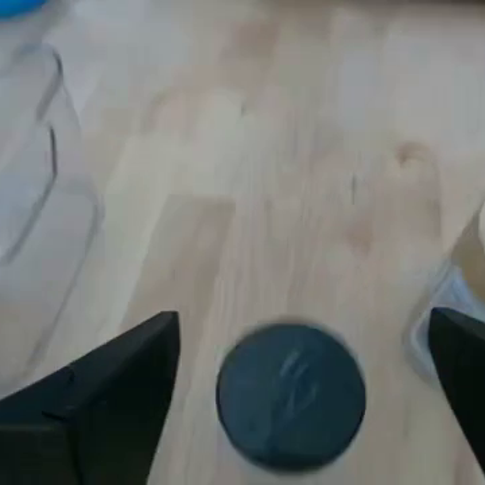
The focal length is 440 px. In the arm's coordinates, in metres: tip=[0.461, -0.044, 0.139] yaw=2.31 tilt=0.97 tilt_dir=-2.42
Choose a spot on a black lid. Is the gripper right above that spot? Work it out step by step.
Black lid: at (291, 395)
Spot straight below the gripper: (292, 364)
Error right in the image ≈ 0.000 m
Error up in the image ≈ -0.009 m
Image right, in the arm's axes = (cos(yaw), sin(yaw)) = (cos(2.31), sin(2.31)) = (-0.674, 0.739)
Image up, in the arm's axes = (-sin(yaw), cos(yaw)) = (-0.739, -0.674)
Move = error right × image right + error up × image up = 0.000 × (-0.674, 0.739) + (-0.009) × (-0.739, -0.674) = (0.007, 0.006) m
Target = tip + move = (0.461, -0.044) + (0.007, 0.006) = (0.468, -0.038) m
Length of the move = √(0.007² + 0.006²) = 0.009 m
Lined up (within 0.02 m)? 0.009 < 0.02, so yes
